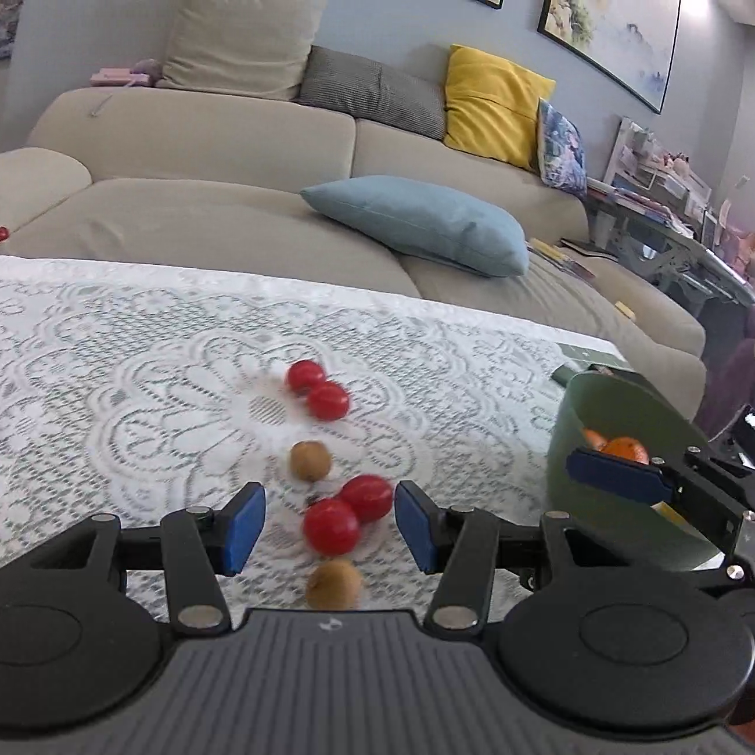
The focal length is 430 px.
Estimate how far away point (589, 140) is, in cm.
136.4
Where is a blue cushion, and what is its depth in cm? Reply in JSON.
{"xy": [448, 226], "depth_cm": 73.7}
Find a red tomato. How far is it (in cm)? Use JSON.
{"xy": [331, 525], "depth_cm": 22.0}
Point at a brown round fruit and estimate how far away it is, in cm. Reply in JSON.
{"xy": [334, 585], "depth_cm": 19.3}
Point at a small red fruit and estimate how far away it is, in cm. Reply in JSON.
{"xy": [328, 399], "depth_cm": 32.0}
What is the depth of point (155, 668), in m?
0.05
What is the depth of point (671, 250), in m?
1.17
